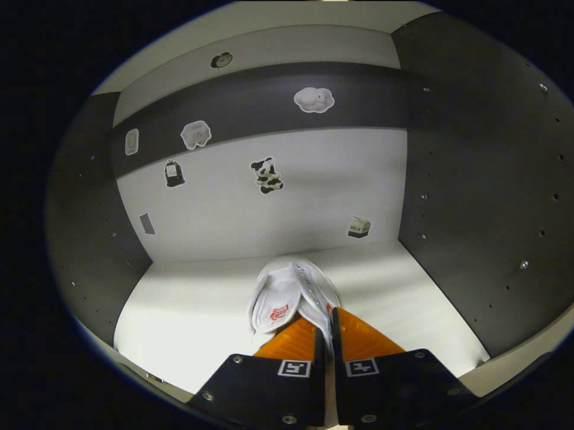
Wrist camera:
Looking through the camera, the surface at (x=296, y=353) is about 0.074 m away.
Looking through the camera, the surface at (x=356, y=182) is about 0.255 m away.
Looking through the camera, the surface at (x=332, y=150) is about 0.235 m away.
